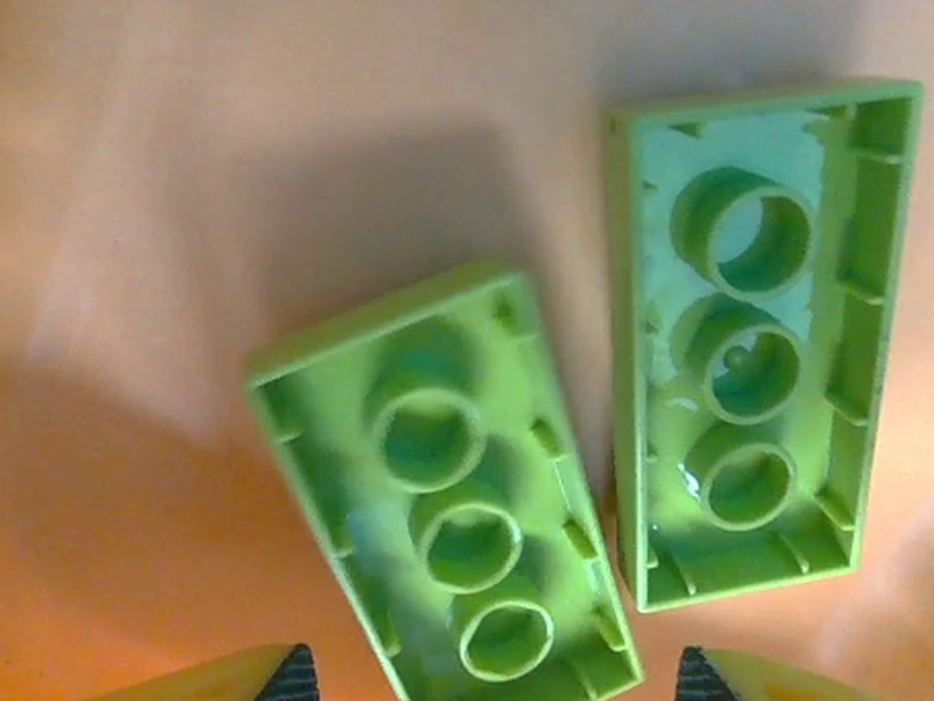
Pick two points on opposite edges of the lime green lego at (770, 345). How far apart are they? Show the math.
True size ≈ 3.2 cm
Endpoints: (616, 349), (885, 343)
Apparent size = √((885 − 616)² + (349 − 343)²) = 269 px
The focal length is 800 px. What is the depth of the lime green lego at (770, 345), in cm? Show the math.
Depth = focal length × true size / apparent size = 800 × 3.2 / 269 = 9.5 cm
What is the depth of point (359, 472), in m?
0.09
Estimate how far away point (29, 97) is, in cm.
8.2
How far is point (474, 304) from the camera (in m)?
0.09
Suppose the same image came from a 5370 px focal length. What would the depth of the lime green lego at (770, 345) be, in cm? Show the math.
Depth = focal length × true size / apparent size = 5370 × 3.2 / 269 = 63.9 cm
